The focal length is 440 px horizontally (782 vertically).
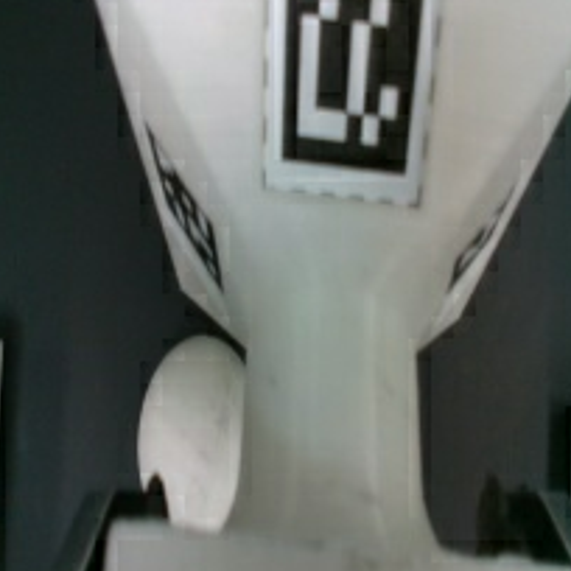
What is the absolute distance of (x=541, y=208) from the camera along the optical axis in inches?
11.54

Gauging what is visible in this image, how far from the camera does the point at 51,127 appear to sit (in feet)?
0.818

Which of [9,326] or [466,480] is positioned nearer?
[9,326]

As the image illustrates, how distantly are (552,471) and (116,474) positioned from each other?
0.902ft

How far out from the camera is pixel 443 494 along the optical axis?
0.278 metres

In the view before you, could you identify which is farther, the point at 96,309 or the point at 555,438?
the point at 555,438

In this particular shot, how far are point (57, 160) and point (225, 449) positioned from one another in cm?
13.7

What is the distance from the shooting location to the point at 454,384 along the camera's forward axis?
0.281 metres

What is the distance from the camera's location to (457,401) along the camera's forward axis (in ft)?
0.921

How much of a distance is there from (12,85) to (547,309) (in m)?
0.335

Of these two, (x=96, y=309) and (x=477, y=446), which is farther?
(x=477, y=446)

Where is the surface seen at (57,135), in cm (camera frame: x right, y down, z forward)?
(-12.6, -4.6, 25.0)

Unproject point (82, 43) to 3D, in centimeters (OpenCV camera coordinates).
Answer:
(-11.3, -7.6, 25.3)

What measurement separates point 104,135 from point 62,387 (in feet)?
0.267

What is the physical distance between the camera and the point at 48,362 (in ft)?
0.807

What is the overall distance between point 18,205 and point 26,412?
63 mm

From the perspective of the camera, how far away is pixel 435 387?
0.914 ft

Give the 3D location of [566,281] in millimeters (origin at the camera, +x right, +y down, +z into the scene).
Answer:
(191, -2, 294)

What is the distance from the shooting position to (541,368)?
11.41 inches

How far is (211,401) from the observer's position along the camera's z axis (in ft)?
0.670

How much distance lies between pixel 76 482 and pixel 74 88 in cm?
12.3
